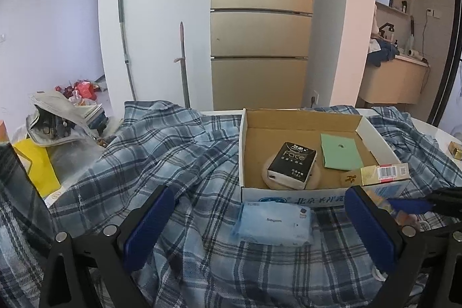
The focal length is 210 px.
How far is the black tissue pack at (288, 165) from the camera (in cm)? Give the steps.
Physical size ≈ 5.1 cm
Edges: (271, 161), (311, 171)
Size in pixels = √((311 - 271)² + (171 - 161)²) = 41 px
Depth = focal length · physical size / size in pixels = 210 · 5.1 / 41 = 26.1 cm
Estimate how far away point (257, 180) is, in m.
0.273
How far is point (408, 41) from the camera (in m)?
1.505
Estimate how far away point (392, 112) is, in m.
0.473
